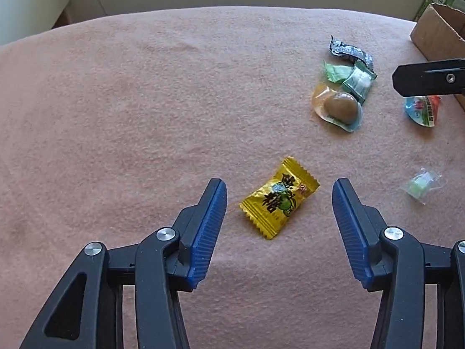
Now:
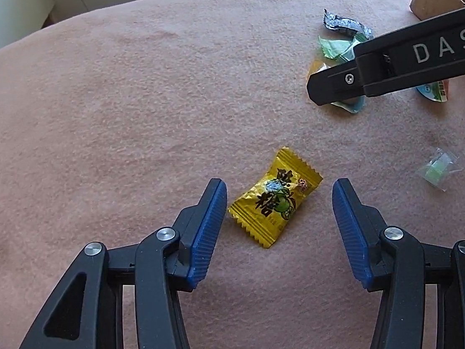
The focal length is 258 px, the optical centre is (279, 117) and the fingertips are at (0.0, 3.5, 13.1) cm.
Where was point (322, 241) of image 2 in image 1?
[315, 237]
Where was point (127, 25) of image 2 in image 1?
[151, 34]
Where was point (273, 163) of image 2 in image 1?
[278, 169]
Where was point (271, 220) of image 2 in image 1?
[275, 216]
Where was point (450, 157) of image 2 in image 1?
[432, 175]
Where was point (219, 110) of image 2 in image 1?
[235, 121]
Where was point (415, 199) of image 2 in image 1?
[398, 210]
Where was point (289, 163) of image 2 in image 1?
[293, 170]
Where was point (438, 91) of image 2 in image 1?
[426, 117]
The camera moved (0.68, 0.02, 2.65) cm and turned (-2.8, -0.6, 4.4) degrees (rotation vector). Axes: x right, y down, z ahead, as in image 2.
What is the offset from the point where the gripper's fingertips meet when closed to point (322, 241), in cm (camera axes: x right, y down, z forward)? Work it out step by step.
In image 1: (315, 237)
Lens distortion: large, but it has little effect on this depth
Corrected for the turn = (315, 237) rotated by (2.8, 0.6, -4.4) degrees = (325, 219)
Parallax in y = 219 - 241 = -22 px
Pixels from centre = 219 - 117 = 102 px
Depth = (focal length * move down - pixels from centre * move ahead) / parallax = (258 * 0.02 - 102 * 2.65) / (-22) = (5.16 - 270.3) / (-22) = -265.14 / (-22) = 12.1 cm
Right of the camera ~ 2.2 cm
Down from the camera ~ 6.4 cm
From the fingertips = (right, down, depth) - fingertips = (2.2, 6.4, 12.1) - (0.0, 3.5, 13.1) = (2.2, 2.9, -1.0) cm
If I closed now, would that point be between the fingertips? no
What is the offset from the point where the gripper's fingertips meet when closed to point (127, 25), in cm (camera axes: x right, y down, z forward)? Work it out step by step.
In image 1: (151, 34)
Lens distortion: too large to triangulate
Estimated depth ~ 19.2 cm
Right of the camera ~ -13.7 cm
Down from the camera ~ -8.3 cm
From the fingertips = (right, down, depth) - fingertips = (-13.7, -8.3, 19.2) - (0.0, 3.5, 13.1) = (-13.7, -11.8, 6.1) cm
If I closed now, would that point be between the fingertips? no
